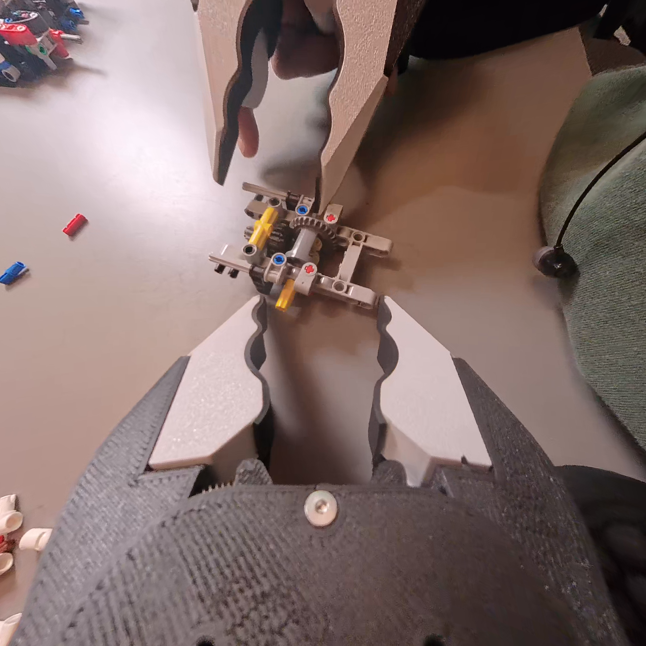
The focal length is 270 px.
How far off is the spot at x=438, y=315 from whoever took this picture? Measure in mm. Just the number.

153

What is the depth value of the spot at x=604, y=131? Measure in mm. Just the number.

162

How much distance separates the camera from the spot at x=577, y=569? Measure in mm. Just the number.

46

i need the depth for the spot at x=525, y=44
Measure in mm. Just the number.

210

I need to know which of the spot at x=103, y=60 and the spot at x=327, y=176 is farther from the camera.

spot at x=103, y=60

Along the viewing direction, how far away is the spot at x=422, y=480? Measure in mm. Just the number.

65

